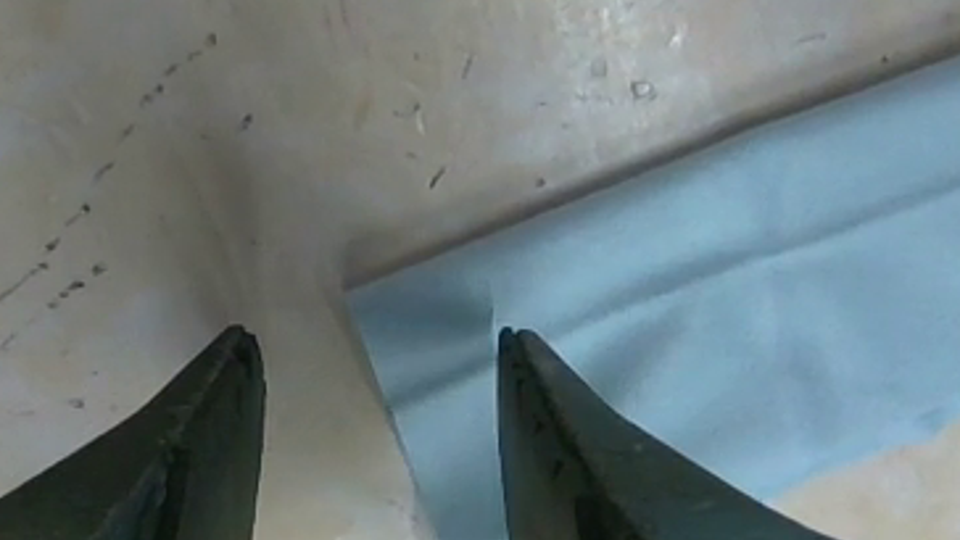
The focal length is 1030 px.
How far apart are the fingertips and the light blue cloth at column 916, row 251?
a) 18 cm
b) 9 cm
b

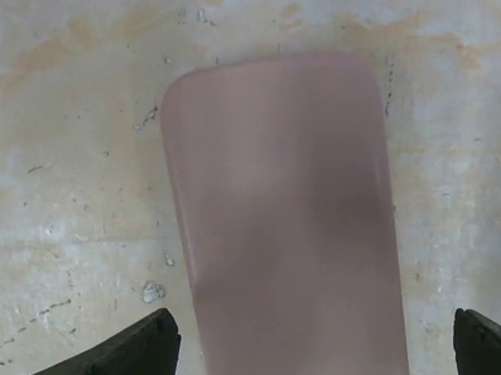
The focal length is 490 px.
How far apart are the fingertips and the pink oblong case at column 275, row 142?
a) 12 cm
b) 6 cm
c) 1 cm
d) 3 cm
b

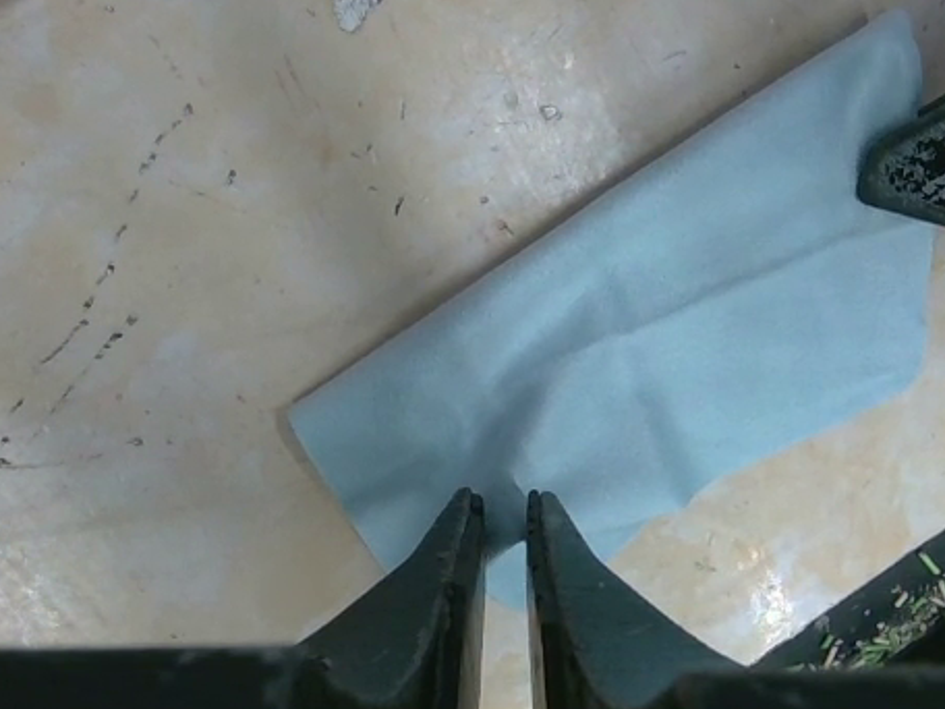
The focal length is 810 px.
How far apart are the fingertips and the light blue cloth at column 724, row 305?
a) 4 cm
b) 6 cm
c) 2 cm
b

